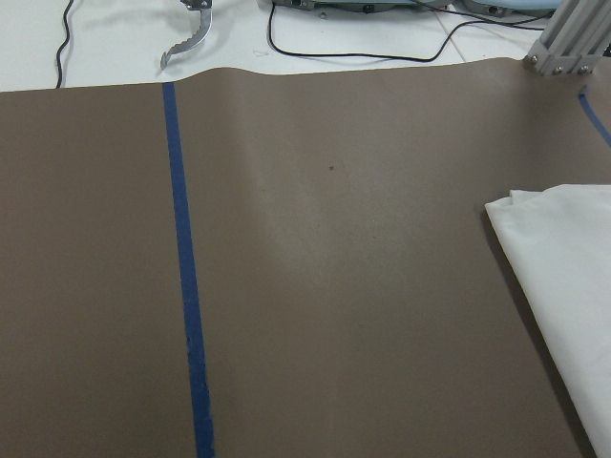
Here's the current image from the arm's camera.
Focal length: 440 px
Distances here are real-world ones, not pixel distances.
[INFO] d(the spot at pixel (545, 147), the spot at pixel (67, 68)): 0.540 metres
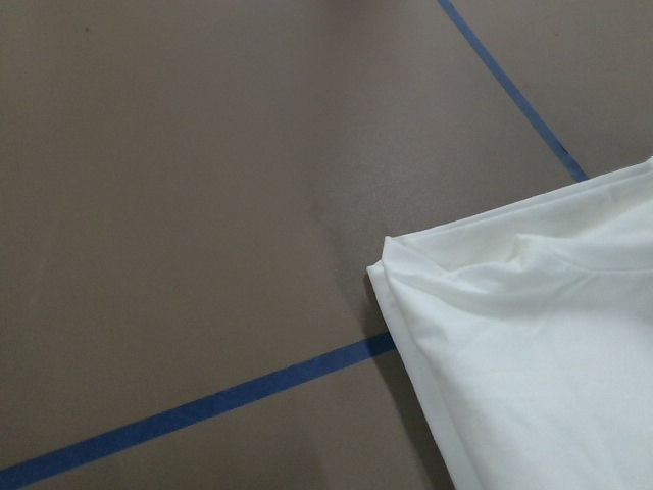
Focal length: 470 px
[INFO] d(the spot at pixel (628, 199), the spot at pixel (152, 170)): 0.301 metres
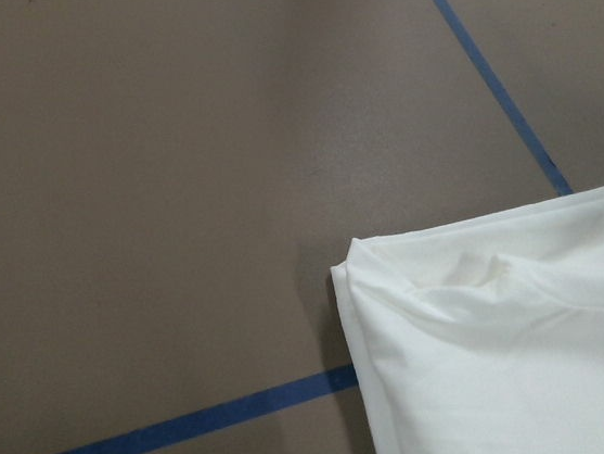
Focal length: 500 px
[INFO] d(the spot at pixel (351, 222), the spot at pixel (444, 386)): 0.094 metres
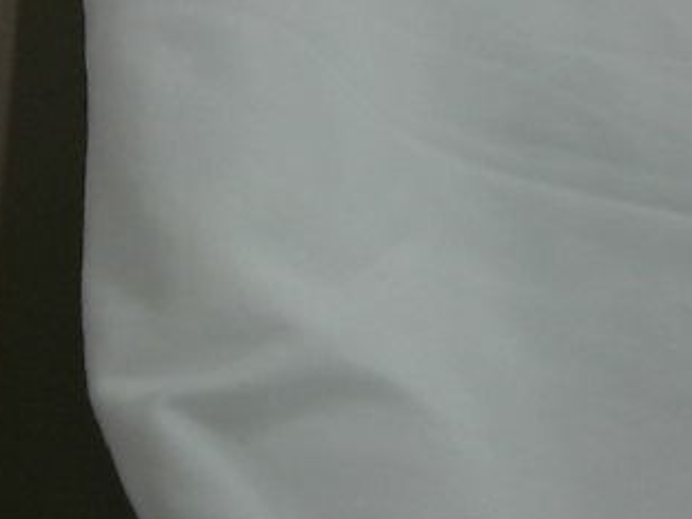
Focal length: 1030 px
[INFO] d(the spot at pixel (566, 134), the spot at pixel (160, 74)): 0.098 metres
